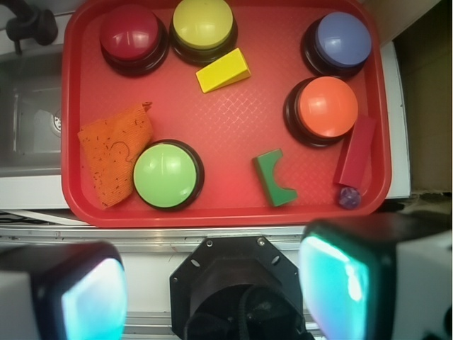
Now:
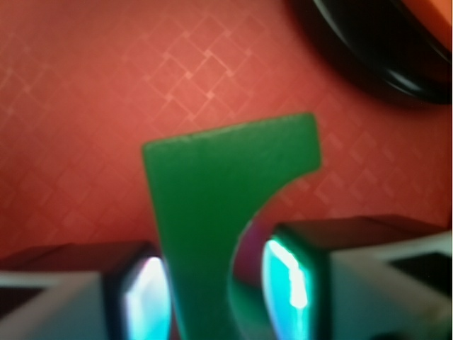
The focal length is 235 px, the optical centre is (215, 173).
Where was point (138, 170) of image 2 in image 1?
[250, 161]
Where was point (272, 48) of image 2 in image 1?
[281, 134]
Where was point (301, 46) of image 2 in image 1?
[288, 133]
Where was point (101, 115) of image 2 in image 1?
[243, 148]
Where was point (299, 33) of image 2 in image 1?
[288, 130]
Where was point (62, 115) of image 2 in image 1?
[234, 148]
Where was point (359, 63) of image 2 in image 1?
[301, 138]
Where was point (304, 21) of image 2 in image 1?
[289, 127]
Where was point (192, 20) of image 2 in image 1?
[263, 127]
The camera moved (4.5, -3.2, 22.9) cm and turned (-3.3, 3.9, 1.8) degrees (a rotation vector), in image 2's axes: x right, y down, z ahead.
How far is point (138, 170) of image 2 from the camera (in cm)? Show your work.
In image 1: (250, 161)
Lens distortion: small
Without the rotation = (250, 161) rotated by (3.3, -3.9, -1.8) degrees = (233, 147)
Disparity in x = 233 − 138 = 95 px
Pixels from centre = 233 − 215 = 18 px
Depth = (focal length × move right − pixels from centre × move ahead) / disparity = (235 × 4.5 − 18 × 22.9) / 95 = (1057.5 − 412.2) / 95 = 645.3 / 95 = 6.8 cm
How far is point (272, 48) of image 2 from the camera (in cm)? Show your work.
In image 1: (281, 134)
Lens distortion: small
Without the rotation = (281, 134) rotated by (3.3, -3.9, -1.8) degrees = (263, 119)
Disparity in y = 119 − 48 = 71 px
Pixels from centre = 119 − 173 = -54 px
Depth = (focal length × move down − pixels from centre × move ahead) / disparity = (235 × (-3.2) − (-54) × 22.9) / 71 = (-752 − (-1236.6)) / 71 = 484.6 / 71 = 6.8 cm
